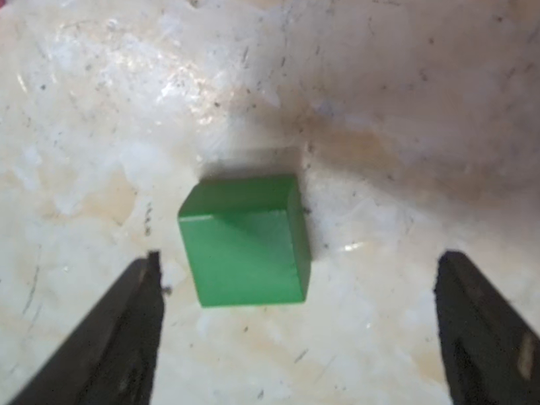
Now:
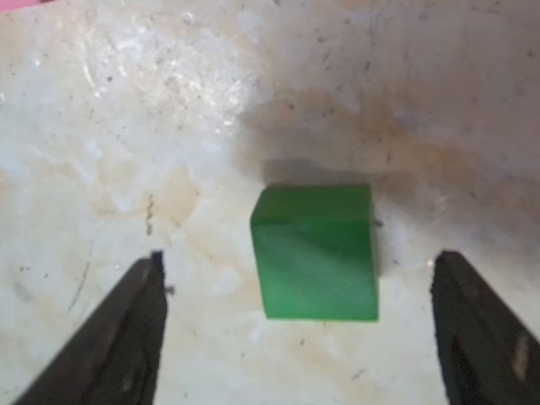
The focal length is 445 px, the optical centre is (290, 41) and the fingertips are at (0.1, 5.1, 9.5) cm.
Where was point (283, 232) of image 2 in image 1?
[218, 224]
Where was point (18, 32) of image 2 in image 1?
out of view
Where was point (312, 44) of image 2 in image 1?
[230, 43]
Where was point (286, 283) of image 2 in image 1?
[224, 272]
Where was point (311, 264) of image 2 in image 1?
[247, 253]
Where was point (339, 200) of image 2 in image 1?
[269, 191]
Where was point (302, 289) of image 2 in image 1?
[239, 277]
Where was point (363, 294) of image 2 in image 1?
[297, 279]
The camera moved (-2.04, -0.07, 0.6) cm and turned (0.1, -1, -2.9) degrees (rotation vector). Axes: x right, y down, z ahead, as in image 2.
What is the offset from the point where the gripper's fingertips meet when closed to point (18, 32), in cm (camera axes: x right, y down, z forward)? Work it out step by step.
In image 1: out of view, so can't triangulate
Depth ≈ 13.1 cm
Right of the camera = (x - centre x) * depth / focal length = (18 - 290) * 13.1 / 445 = -8.0 cm
Down from the camera = (y - centre y) * depth / focal length = (32 - 41) * 13.1 / 445 = -0.3 cm
From the fingertips = (right, down, depth) - fingertips = (-8.0, -0.3, 13.1) - (0.1, 5.1, 9.5) = (-8.1, -5.4, 3.6) cm
Would closing now pinch that exact spot? no
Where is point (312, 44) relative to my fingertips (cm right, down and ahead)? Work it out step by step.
In image 1: (230, 43)
Lens distortion: small
Corrected for the turn = (230, 43) rotated by (-0.1, 1, 2.9) degrees = (238, 41)
Shift in x = 238 - 312 = -74 px
Pixels from centre = 238 - 290 = -52 px
Depth = (focal length * move right - pixels from centre * move ahead) / shift = (445 * (-2.04) - (-52) * 0.6) / (-74) = (-907.8 - (-31.2)) / (-74) = -876.6 / (-74) = 11.8 cm
Right of the camera = (x - centre x) * depth / focal length = (312 - 290) * 11.8 / 445 = 0.6 cm
Down from the camera = (y - centre y) * depth / focal length = (44 - 41) * 11.8 / 445 = 0.1 cm
From the fingertips = (right, down, depth) - fingertips = (0.6, 0.1, 11.8) - (0.1, 5.1, 9.5) = (0.5, -5.0, 2.3) cm
Would closing now pinch that exact spot? no
